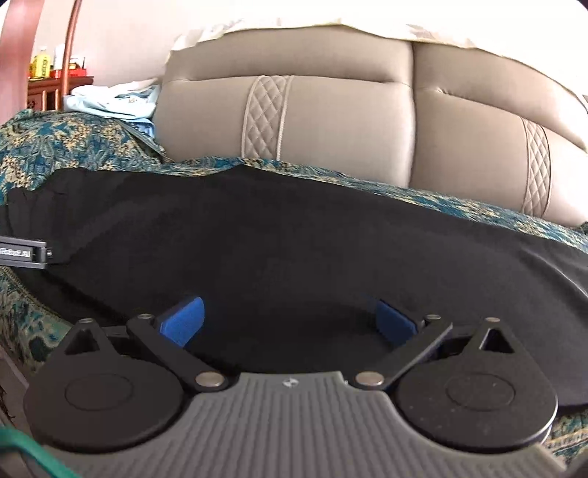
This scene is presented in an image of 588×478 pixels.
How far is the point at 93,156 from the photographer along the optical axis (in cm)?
44.5

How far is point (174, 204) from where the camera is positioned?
0.833ft

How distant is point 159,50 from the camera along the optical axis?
872mm

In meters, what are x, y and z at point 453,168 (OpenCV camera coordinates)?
(0.341, -0.135, 0.494)

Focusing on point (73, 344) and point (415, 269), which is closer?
point (73, 344)

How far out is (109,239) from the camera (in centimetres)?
20.1

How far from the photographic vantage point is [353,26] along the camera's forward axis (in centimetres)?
50.6

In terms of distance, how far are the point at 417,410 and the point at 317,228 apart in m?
0.183

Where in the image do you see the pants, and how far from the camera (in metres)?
[294,235], 0.213 metres

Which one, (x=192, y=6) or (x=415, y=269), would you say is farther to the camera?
(x=192, y=6)

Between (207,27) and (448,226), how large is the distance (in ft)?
2.564

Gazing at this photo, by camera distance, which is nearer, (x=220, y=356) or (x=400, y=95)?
(x=220, y=356)

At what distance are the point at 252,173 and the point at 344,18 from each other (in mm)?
523

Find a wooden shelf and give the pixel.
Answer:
(40, 88)

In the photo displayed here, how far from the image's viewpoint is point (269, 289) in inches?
6.50

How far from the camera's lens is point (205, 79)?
616 mm

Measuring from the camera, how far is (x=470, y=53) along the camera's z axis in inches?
17.93

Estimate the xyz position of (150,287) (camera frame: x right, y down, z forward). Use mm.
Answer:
(-93, 36, 161)

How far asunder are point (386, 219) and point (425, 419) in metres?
0.210
